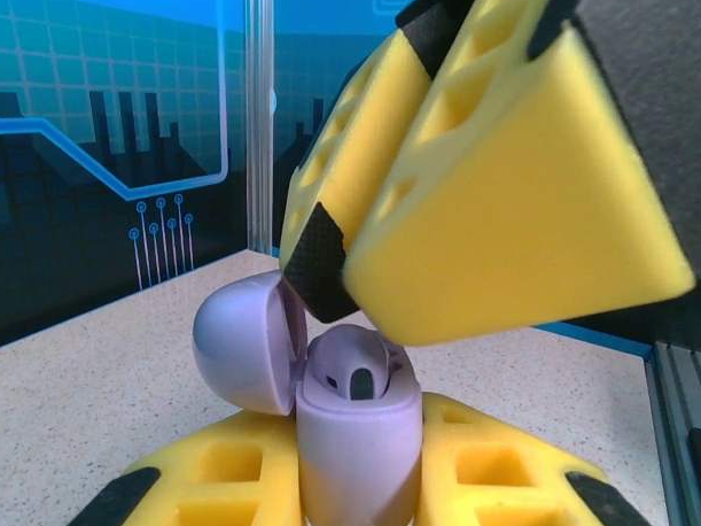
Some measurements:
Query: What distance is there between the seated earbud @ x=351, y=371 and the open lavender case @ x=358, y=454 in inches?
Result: It's about 0.5 inches.
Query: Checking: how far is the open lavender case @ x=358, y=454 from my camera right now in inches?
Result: Maybe 2.5 inches.
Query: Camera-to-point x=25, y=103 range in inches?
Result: Roughly 20.9 inches from the viewpoint.
